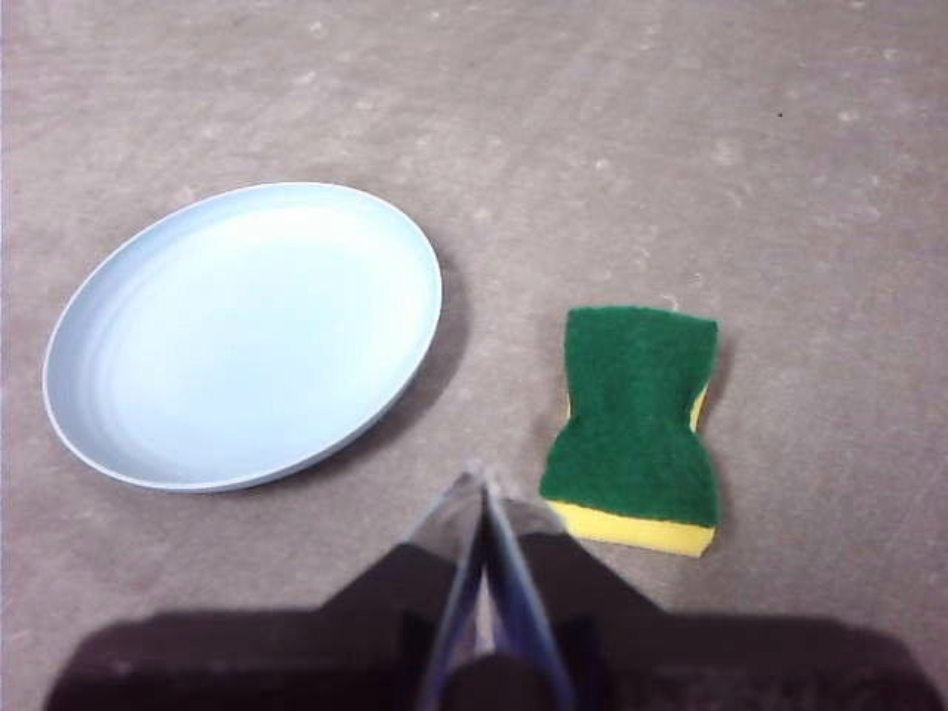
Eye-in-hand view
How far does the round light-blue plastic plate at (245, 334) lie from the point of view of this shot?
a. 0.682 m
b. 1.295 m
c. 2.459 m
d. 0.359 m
d
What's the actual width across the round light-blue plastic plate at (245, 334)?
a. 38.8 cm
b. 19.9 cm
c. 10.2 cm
b
